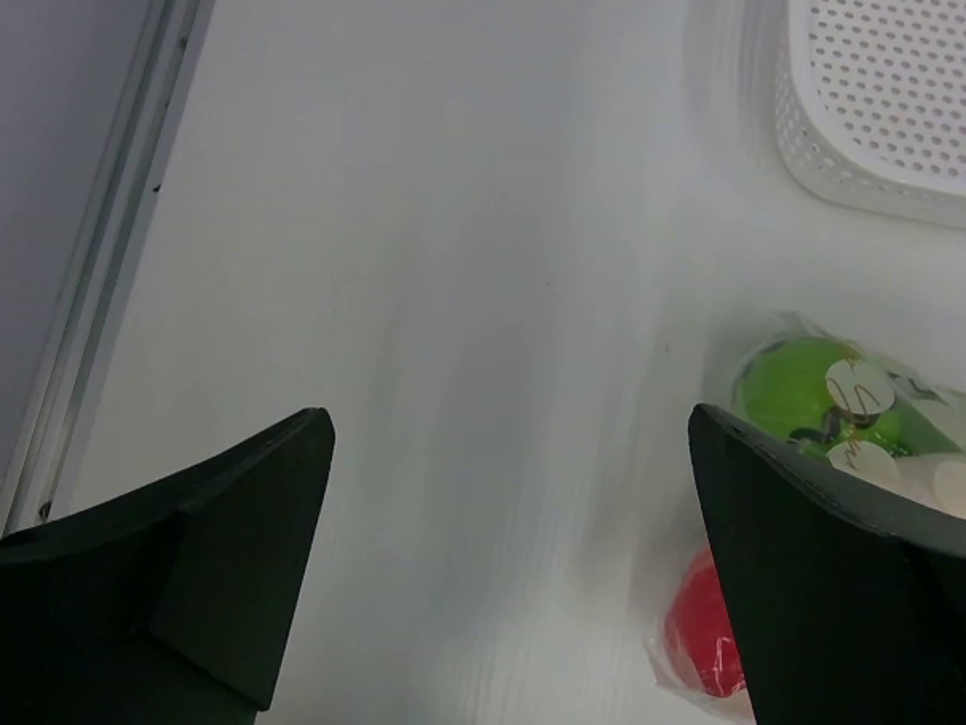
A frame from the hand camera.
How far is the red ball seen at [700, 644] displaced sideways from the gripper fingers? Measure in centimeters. Roughly 8.8 centimeters to the right.
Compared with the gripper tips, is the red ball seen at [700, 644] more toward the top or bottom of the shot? The red ball seen at [700, 644] is nearer the bottom of the shot than the gripper tips.
